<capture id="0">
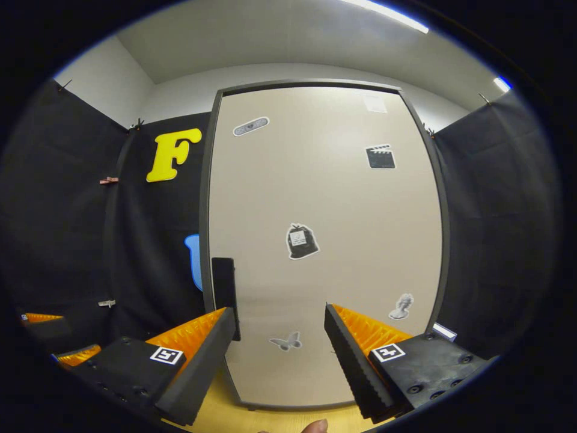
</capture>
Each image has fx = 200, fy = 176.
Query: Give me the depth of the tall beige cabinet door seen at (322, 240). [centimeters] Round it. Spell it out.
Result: twenty-six centimetres
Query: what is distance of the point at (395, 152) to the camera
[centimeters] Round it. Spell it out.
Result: twenty-six centimetres
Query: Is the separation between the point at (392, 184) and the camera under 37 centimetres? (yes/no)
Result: yes
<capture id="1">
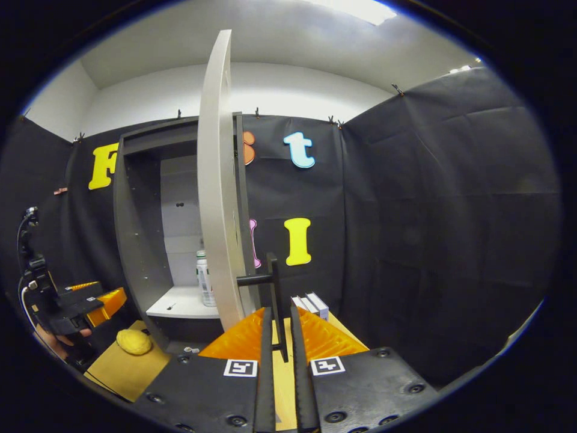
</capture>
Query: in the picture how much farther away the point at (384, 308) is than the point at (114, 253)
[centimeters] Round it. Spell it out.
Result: sixteen centimetres
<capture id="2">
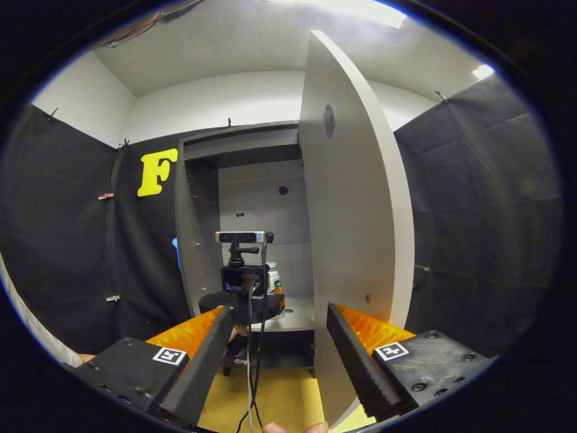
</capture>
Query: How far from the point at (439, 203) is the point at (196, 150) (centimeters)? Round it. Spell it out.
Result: one hundred six centimetres
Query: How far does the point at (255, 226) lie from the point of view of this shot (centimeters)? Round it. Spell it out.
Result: seventy-one centimetres
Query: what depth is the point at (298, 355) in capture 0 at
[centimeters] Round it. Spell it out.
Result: twenty-four centimetres
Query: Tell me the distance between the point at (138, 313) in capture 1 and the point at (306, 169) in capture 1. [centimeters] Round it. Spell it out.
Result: one hundred thirty centimetres
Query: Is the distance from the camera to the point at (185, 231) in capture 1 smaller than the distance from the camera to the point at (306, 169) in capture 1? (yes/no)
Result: yes
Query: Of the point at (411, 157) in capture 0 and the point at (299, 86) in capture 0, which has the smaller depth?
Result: the point at (411, 157) in capture 0
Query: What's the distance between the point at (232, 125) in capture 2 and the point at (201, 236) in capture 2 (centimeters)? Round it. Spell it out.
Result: eighty-three centimetres
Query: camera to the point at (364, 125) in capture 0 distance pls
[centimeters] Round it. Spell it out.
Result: twenty-seven centimetres
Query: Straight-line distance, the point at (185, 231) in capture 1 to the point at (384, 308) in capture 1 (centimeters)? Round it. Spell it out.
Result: one hundred four centimetres
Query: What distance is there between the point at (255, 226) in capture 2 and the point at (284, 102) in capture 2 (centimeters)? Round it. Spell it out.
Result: one hundred two centimetres
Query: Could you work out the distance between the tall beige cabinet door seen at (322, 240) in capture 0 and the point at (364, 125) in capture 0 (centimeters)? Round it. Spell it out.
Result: twenty-two centimetres
